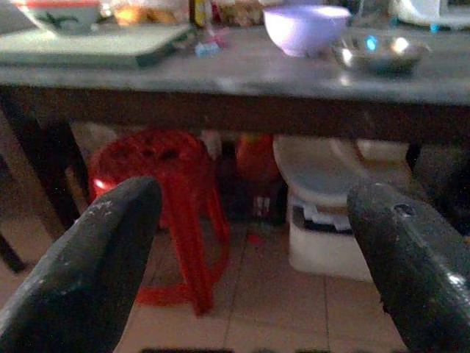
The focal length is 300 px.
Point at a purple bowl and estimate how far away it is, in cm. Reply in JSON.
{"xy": [301, 29], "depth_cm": 41.6}
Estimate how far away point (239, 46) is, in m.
0.523
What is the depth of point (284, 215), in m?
1.026
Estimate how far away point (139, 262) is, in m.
0.081
